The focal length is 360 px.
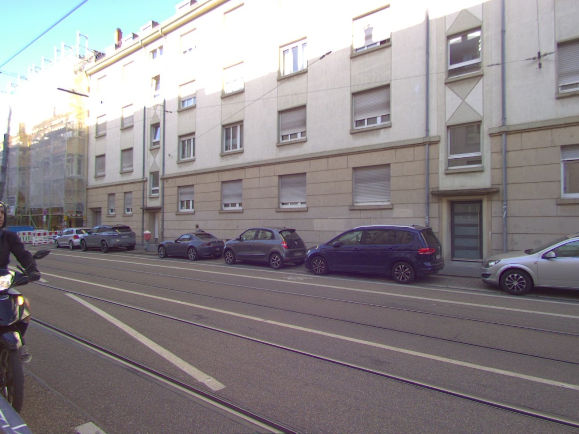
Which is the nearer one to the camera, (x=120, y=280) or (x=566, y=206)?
(x=120, y=280)

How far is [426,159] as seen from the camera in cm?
1399

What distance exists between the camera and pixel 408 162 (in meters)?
14.4

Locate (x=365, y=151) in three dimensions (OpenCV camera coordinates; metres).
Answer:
(3.20, -2.68, 15.36)

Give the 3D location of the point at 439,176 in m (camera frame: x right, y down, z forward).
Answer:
(5.58, -1.48, 13.70)

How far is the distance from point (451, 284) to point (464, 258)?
395 centimetres

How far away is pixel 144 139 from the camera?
25.5 meters

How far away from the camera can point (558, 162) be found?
11.6 meters

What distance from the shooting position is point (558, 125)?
456 inches

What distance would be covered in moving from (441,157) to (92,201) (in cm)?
2758

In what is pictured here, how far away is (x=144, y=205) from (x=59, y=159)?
1099cm

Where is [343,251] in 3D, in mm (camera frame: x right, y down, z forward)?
(1707, 1055, 11442)

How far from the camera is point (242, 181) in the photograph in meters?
19.7

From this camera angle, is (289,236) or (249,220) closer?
(289,236)

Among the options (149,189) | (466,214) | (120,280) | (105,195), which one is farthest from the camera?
(105,195)

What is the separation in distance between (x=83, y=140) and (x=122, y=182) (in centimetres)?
760

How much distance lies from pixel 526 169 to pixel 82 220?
106ft

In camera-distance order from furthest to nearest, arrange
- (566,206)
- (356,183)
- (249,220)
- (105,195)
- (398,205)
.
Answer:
(105,195), (249,220), (356,183), (398,205), (566,206)

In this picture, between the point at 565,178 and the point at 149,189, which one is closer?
the point at 565,178

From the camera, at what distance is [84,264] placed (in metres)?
13.7

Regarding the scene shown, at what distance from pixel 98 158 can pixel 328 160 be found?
2248 cm

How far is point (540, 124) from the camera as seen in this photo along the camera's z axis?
38.8ft

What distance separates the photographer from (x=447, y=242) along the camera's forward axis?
13447 millimetres
